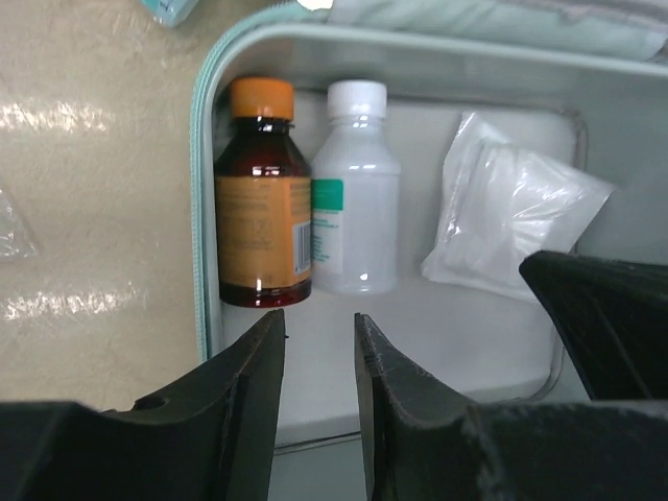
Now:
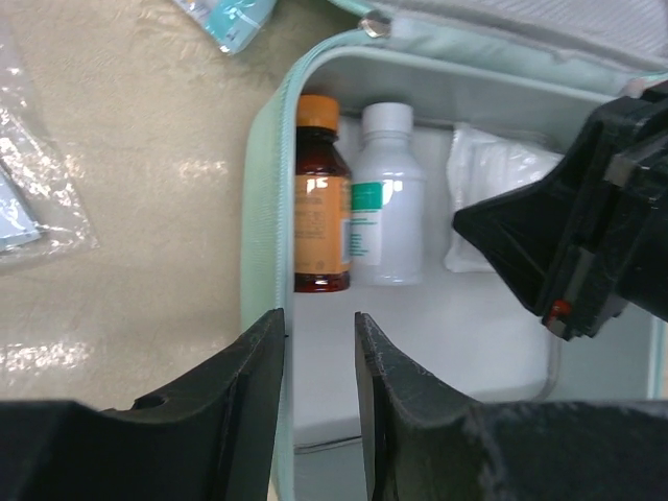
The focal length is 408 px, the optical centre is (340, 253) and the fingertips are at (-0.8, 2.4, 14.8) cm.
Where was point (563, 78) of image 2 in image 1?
[574, 44]
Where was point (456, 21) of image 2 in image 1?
out of view
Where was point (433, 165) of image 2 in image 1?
[420, 148]
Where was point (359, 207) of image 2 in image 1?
[320, 206]
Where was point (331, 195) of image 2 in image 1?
[279, 199]
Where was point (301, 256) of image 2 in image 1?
[246, 268]
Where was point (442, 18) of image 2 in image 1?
out of view
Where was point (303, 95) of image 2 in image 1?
[238, 80]
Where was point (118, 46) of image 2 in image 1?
[36, 22]
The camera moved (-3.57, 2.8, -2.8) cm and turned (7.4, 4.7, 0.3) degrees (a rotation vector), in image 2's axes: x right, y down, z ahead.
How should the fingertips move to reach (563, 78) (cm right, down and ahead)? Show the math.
In image 1: (574, 44)
Lens distortion: small
Corrected for the turn = (574, 44) rotated by (-7.4, -4.7, -0.3) degrees = (520, 113)
Shift in x = 520 − 563 = -43 px
Pixels from centre = 520 − 340 = 180 px
Depth = (focal length × move right − pixels from centre × move ahead) / shift = (408 × (-3.57) − 180 × (-2.8)) / (-43) = (-1456.56 − (-504)) / (-43) = -952.56 / (-43) = 22.2 cm
Right of the camera ≈ 12.3 cm
Down from the camera ≈ -9.7 cm
Offset = (right, down, depth) − fingertips = (12.3, -9.7, 22.2) − (-0.8, 2.4, 14.8) = (13.1, -12.1, 7.4) cm
Would the fingertips close on that exact spot? no
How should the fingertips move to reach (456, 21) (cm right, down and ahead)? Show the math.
In image 1: out of view, so can't triangulate
Estimated depth ≈ 18.3 cm
Right of the camera ≈ 5.3 cm
Down from the camera ≈ -10.6 cm
Offset = (right, down, depth) − fingertips = (5.3, -10.6, 18.3) − (-0.8, 2.4, 14.8) = (6.1, -13.0, 3.5) cm
Would the fingertips close on that exact spot? no
